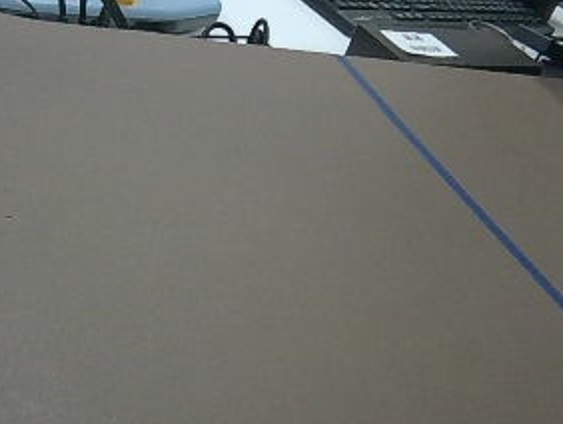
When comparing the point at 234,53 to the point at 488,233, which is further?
the point at 234,53

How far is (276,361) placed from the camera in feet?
1.431

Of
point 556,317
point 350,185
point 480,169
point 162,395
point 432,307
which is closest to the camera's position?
point 162,395

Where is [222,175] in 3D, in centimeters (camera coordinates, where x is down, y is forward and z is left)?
(-2.2, 55.3, 3.5)

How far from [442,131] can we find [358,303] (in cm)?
26.0

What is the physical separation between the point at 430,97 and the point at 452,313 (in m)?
0.288

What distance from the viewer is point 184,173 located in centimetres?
54.0

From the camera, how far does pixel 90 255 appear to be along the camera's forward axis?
450 millimetres

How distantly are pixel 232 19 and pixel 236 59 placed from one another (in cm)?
35.4

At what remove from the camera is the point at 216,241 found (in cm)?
49.7

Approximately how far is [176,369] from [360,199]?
219 millimetres

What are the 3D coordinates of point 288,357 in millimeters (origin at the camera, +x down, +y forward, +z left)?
(69, 442, -3)

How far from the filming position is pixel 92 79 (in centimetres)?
59.1

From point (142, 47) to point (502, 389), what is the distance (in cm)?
34.2

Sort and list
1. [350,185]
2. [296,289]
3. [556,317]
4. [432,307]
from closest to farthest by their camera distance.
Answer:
1. [296,289]
2. [432,307]
3. [556,317]
4. [350,185]

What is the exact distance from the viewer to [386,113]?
0.711 m

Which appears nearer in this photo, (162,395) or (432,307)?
(162,395)

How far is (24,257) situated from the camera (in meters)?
0.431

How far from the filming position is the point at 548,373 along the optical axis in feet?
1.672

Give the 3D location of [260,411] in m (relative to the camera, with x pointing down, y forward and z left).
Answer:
(0.087, 0.407, 0.009)

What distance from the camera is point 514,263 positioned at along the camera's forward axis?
1.946ft

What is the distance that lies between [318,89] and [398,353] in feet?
0.916

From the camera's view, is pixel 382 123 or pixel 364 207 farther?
pixel 382 123
